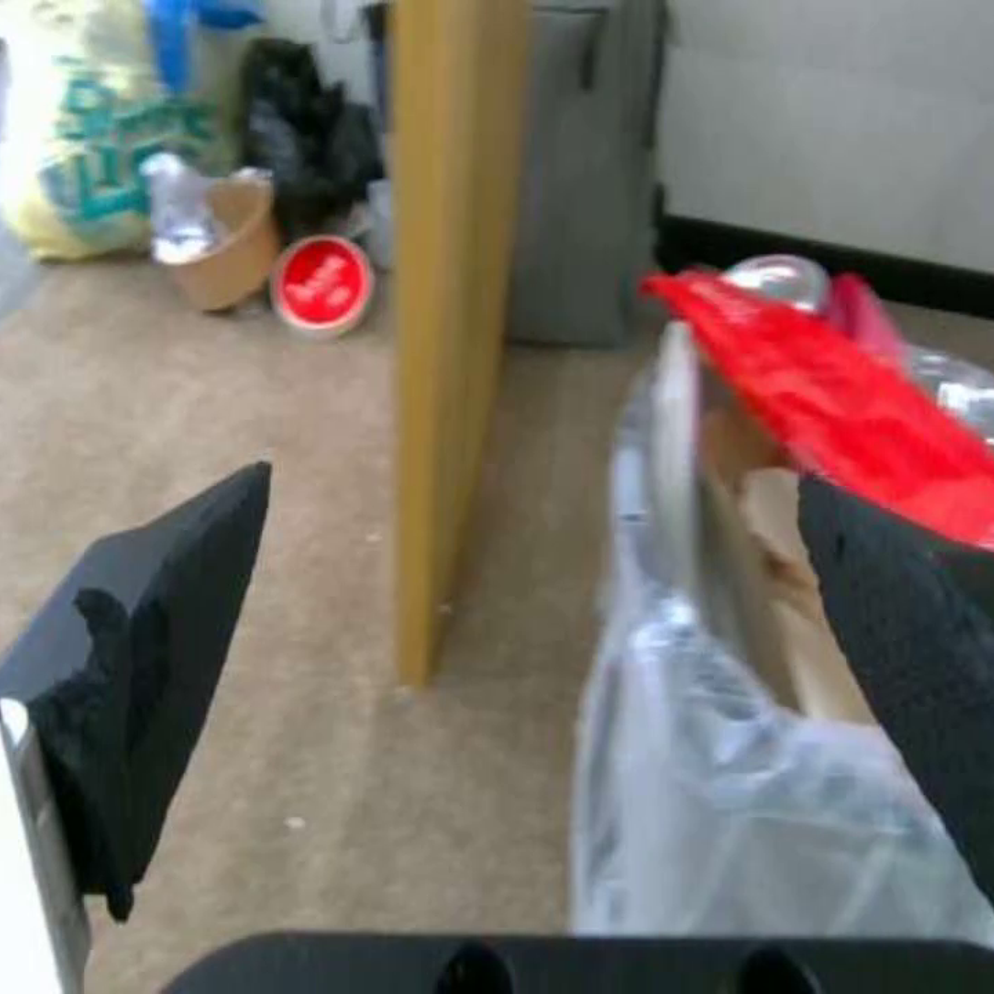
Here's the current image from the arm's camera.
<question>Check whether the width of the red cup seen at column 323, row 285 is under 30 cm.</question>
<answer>yes</answer>
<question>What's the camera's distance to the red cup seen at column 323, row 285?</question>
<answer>91.8 cm</answer>
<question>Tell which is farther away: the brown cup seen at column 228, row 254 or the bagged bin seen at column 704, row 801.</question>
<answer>the brown cup</answer>
